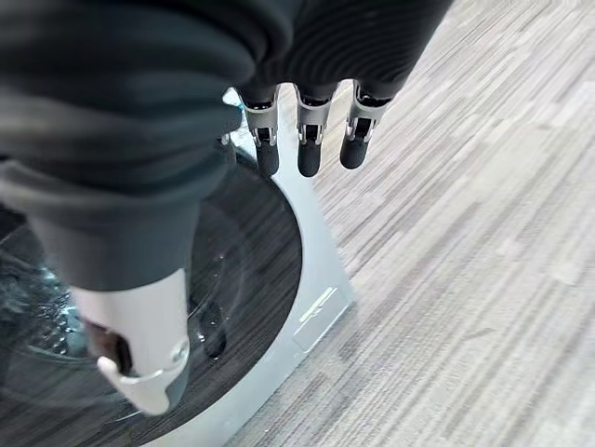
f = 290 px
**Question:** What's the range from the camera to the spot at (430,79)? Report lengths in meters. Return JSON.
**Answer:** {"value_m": 1.054}

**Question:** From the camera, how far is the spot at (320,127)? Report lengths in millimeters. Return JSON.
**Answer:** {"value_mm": 161}

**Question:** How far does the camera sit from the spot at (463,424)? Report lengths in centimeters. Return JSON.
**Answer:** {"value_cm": 47.7}

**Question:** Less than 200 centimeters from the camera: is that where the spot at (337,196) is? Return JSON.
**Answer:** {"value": true}

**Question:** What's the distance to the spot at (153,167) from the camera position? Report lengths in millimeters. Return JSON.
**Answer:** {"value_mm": 52}

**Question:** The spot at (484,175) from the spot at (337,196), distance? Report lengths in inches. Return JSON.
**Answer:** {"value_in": 14.7}

